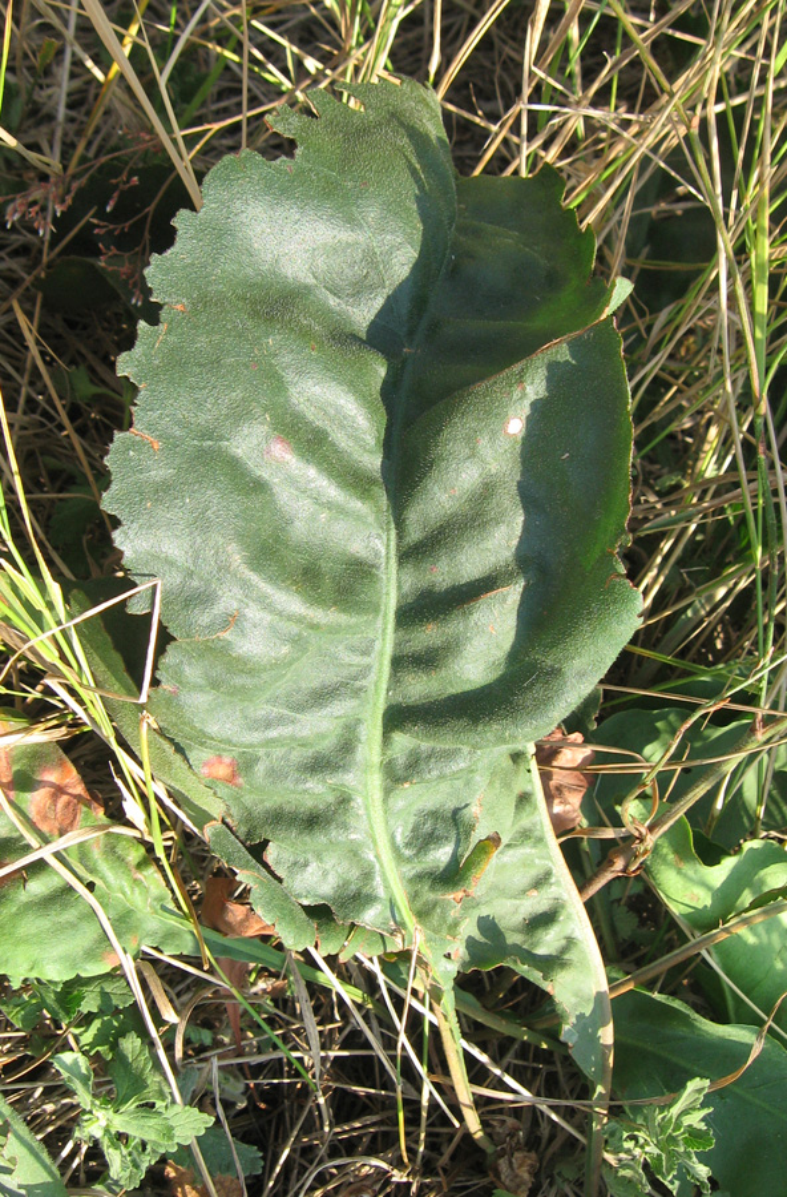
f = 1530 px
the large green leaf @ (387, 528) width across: 14.6 cm
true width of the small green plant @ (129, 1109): 3.9 cm
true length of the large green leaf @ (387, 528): 25.8 cm
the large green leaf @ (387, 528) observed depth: 44.8 cm
